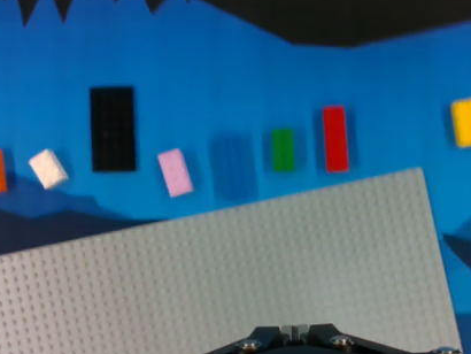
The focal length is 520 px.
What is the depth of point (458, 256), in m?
0.390
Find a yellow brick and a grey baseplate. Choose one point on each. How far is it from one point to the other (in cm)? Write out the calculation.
Yellow brick: at (465, 116), depth ≈ 38.2 cm
Grey baseplate: at (70, 309), depth ≈ 39.6 cm
Difference across the image ≈ 33.0 cm
Depth difference = 39.6 - 38.2 = 1.4 cm
Distance = √(difference across the image² + depth difference²) = √(33.0² + 1.4²) = 33.0 cm
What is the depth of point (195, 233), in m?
0.395
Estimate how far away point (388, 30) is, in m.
0.393
